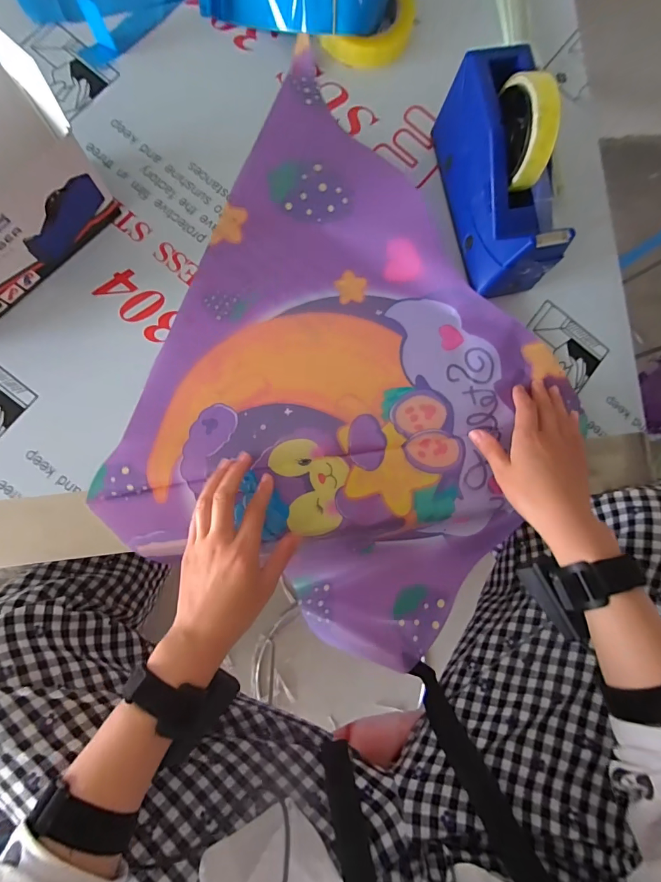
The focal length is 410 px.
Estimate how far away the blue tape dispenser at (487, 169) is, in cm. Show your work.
Edges: (477, 49), (523, 291)
True size ≈ 24.4 cm
Size in the image = √((523 − 477)² + (291 − 49)²) = 246 px
Depth = focal length × true size ÷ size in the image = 410 × 24.4 ÷ 246 = 40.7 cm
